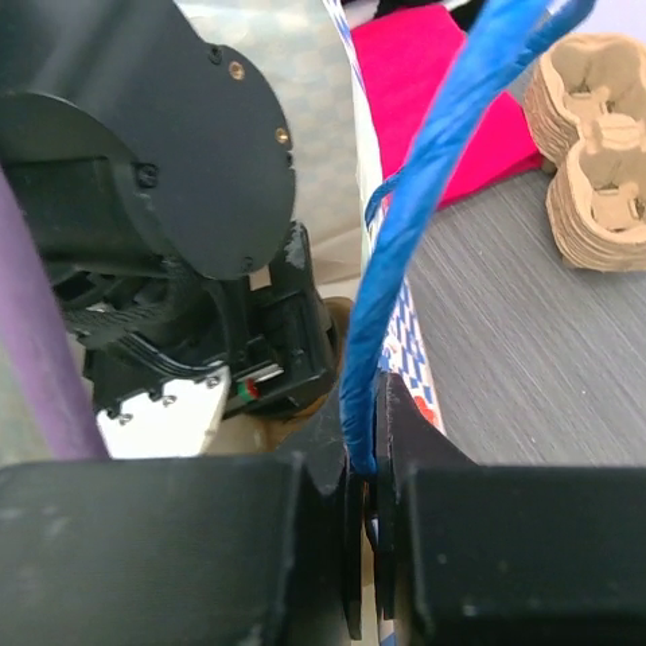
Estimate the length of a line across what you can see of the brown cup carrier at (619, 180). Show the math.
Actual size ≈ 21.9 cm
Edges: (587, 35), (640, 270)
Size in pixels = √((640 - 587)² + (270 - 35)²) = 241 px
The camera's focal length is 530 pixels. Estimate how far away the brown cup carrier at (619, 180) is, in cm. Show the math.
Depth = focal length · actual size / size in pixels = 530 · 21.9 / 241 = 48.2 cm
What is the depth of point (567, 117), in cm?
44.1
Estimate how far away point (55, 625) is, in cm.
2.9
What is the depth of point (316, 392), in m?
0.23
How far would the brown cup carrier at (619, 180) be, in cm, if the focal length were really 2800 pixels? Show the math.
Depth = focal length · actual size / size in pixels = 2800 · 21.9 / 241 = 254.4 cm
